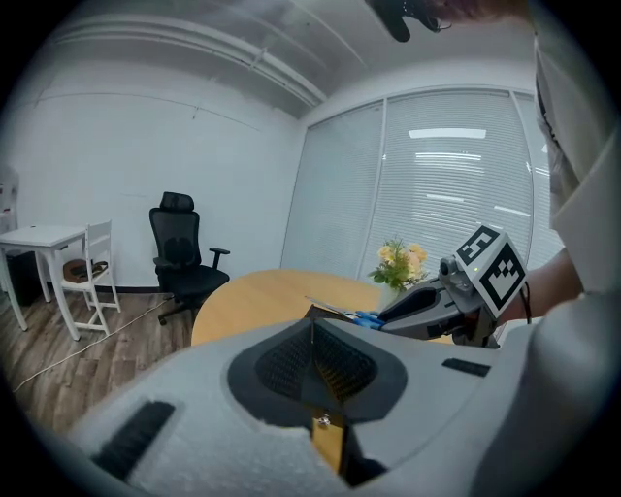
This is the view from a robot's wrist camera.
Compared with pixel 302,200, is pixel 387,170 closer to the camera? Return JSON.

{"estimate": true}

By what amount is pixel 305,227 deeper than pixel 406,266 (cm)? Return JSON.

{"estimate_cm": 131.2}

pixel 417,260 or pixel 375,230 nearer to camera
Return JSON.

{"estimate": "pixel 417,260"}

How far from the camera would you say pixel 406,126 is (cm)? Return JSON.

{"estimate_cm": 86.2}

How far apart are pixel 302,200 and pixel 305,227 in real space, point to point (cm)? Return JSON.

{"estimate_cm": 34.7}

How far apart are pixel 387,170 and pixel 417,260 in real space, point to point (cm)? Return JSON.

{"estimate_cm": 96.2}

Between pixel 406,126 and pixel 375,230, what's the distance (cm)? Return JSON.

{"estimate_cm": 92.1}

